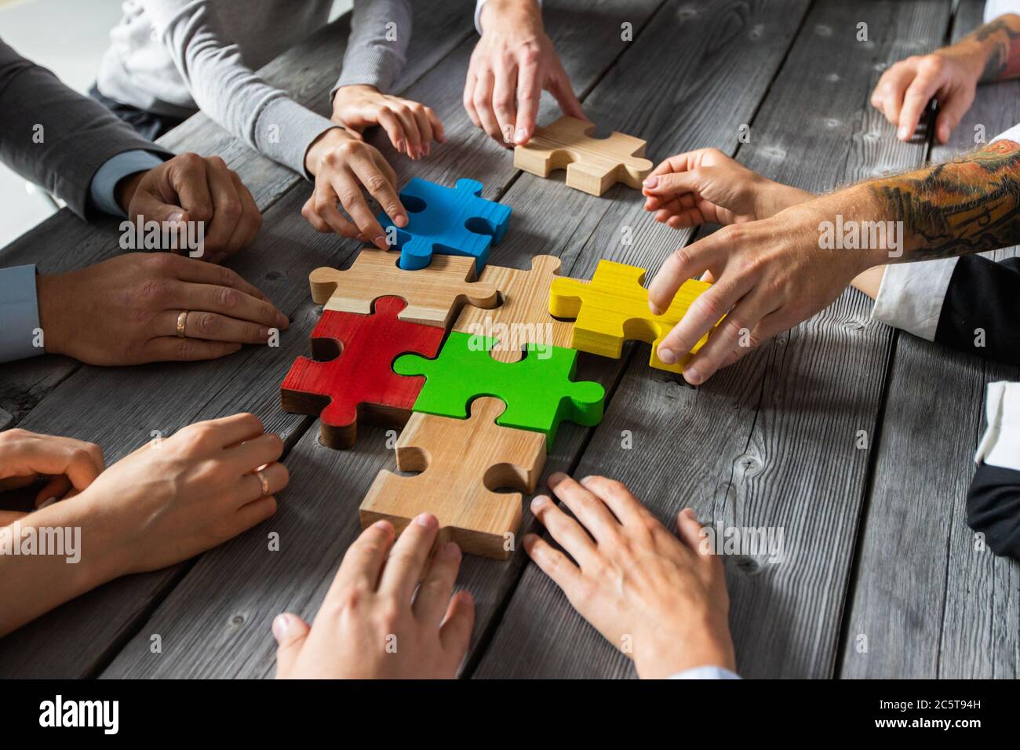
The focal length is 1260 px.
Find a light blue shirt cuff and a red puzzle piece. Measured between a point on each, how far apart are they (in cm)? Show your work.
Light blue shirt cuff: at (115, 176), depth ≈ 108.4 cm
Red puzzle piece: at (359, 370), depth ≈ 93.5 cm
Gap across the image ≈ 28.3 cm
Depth gap = 108.4 - 93.5 = 14.9 cm
Straight-line distance = sqrt(gap across the image^2 + depth gap^2) = sqrt(28.3^2 + 14.9^2) = 32.0 cm
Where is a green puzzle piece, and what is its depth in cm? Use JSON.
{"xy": [505, 382], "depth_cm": 92.6}
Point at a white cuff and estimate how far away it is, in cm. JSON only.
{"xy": [914, 296], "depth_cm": 98.6}
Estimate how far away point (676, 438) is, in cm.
92.4
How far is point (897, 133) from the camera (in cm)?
122.9
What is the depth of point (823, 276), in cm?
94.9
